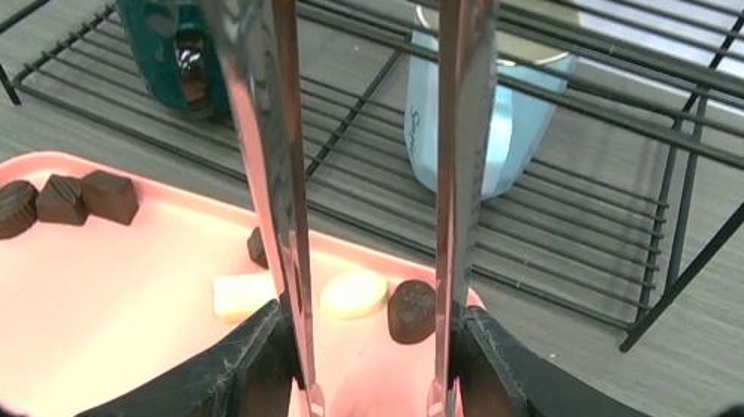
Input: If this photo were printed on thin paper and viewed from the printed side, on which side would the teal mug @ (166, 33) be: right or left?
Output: Left.
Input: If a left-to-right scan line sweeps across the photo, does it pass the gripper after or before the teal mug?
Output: After.
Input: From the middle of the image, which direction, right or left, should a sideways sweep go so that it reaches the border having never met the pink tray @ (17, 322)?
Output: Right.
